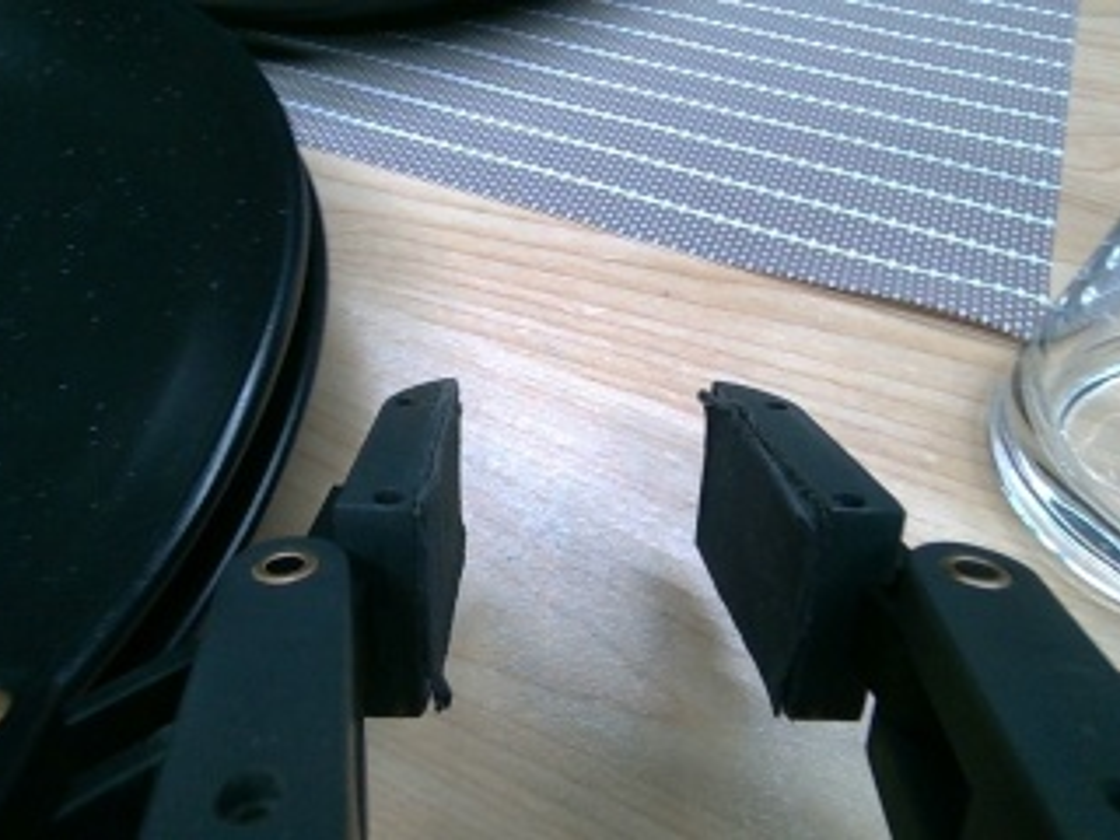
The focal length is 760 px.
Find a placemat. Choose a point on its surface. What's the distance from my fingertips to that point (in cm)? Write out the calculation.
Where the fingertips would meet: at (579, 478), depth ≈ 11.2 cm
Placemat: at (813, 141), depth ≈ 17.6 cm
Forward = object depth - fingertip depth = 17.6 - 11.2 = 6.4 cm
Right of the fingertips ≈ 6.0 cm
Down from the fingertips ≈ -7.4 cm
Distance = √(forward² + right² + down²) = √(6.4² + 6.0² + (-7.4)²) = 11.5 cm
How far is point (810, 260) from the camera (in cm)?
15.5
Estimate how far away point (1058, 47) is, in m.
0.195
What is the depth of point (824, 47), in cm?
19.8
